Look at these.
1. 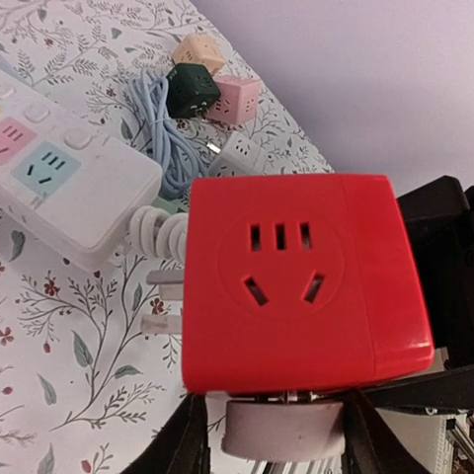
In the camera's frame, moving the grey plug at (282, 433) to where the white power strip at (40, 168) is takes 14.5 cm left, 9.0 cm up and 9.3 cm forward.
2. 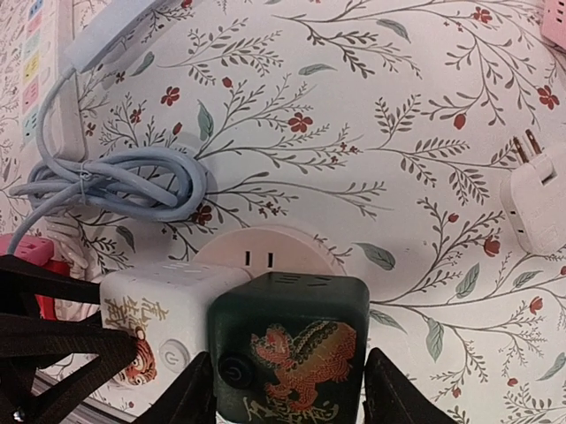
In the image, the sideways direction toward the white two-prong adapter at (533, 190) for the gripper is right.
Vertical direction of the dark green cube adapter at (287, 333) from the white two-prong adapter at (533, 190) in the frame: down
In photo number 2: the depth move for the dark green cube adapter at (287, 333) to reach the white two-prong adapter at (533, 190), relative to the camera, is farther
